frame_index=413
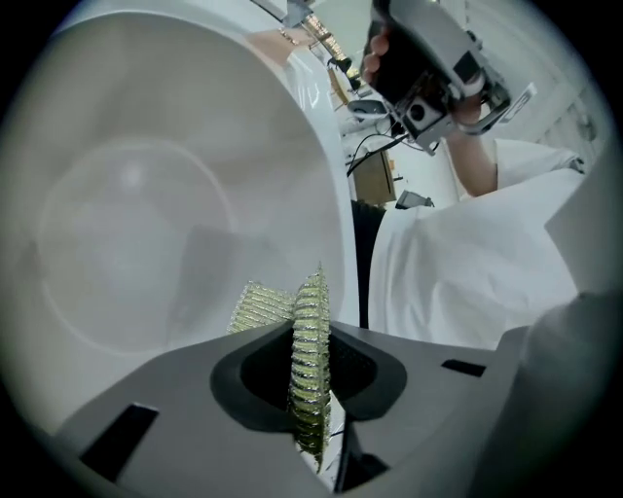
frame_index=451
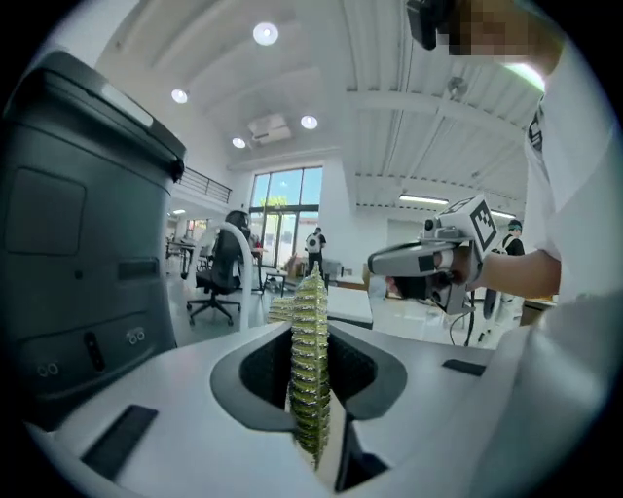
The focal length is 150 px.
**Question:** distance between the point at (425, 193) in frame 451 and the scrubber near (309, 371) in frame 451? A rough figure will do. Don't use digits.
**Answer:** Four hundred sixteen centimetres

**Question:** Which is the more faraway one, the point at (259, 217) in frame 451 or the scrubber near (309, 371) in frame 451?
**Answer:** The point at (259, 217) in frame 451

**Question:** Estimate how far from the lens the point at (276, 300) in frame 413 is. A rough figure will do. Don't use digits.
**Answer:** Eleven centimetres

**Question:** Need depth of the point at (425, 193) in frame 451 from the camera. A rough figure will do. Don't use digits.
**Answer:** Two hundred eighty centimetres

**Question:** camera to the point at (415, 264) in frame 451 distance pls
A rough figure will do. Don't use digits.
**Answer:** Fifteen centimetres

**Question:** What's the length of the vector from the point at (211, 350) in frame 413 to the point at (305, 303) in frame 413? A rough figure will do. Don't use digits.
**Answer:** Six centimetres

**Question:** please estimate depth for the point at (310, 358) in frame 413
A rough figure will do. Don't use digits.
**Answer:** Eight centimetres

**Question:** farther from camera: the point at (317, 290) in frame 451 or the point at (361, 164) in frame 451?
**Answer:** The point at (361, 164) in frame 451

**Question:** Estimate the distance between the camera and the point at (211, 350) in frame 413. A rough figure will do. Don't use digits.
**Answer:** Five centimetres

